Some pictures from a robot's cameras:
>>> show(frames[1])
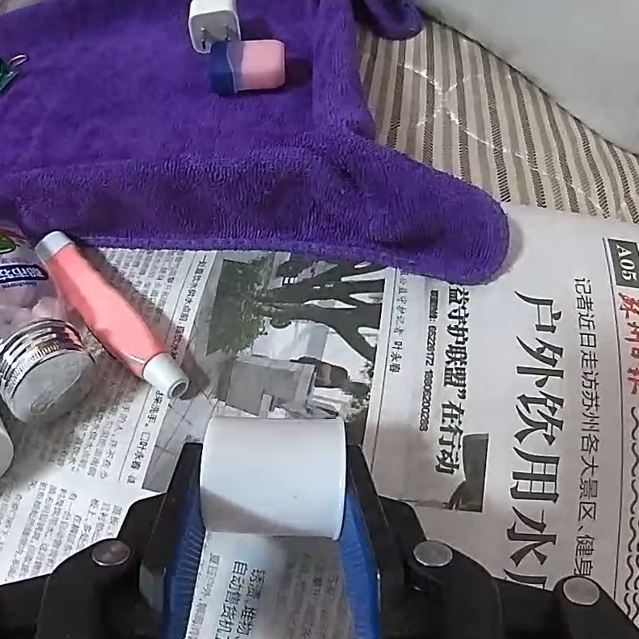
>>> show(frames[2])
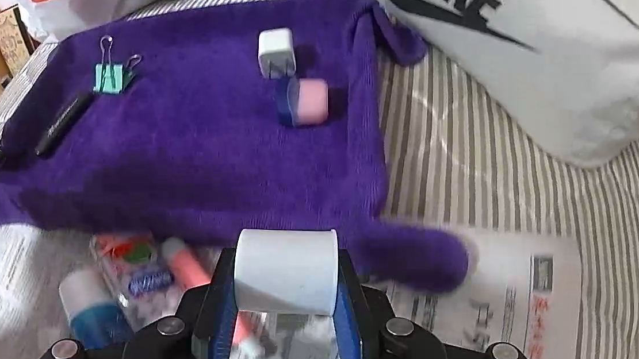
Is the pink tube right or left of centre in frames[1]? Left
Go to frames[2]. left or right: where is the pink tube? Left
